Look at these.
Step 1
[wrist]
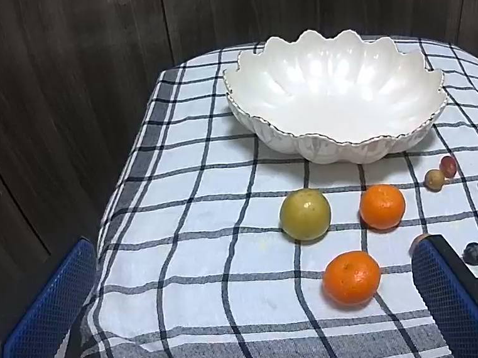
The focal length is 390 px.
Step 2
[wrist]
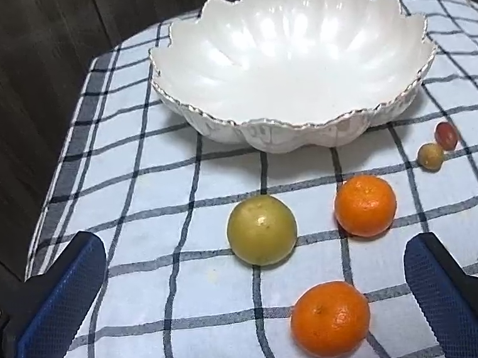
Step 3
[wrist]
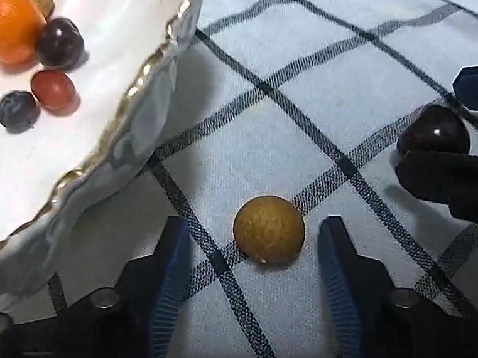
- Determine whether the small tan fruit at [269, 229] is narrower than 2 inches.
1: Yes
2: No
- 1
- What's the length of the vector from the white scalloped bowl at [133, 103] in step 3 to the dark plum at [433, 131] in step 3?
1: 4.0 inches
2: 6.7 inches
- 1
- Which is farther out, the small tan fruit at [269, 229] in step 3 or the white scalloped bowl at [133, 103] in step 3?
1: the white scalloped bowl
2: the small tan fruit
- 2
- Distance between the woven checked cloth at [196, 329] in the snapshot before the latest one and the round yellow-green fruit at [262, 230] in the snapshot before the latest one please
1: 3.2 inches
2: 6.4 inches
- 1
